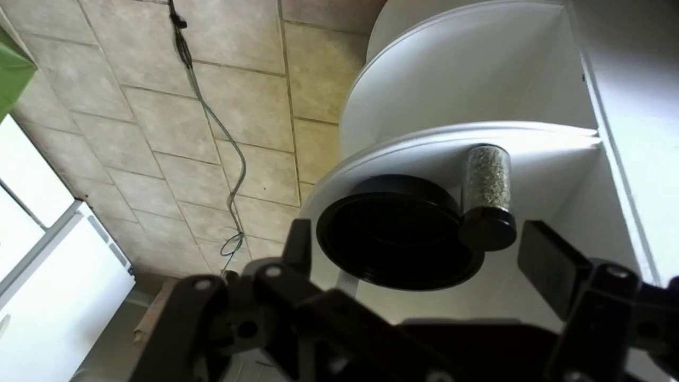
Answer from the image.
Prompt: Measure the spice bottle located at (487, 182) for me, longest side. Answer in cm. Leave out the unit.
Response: 9.7

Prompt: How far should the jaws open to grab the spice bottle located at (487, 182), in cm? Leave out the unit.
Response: 3.8

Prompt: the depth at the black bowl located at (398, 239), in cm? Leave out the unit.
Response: 49.2

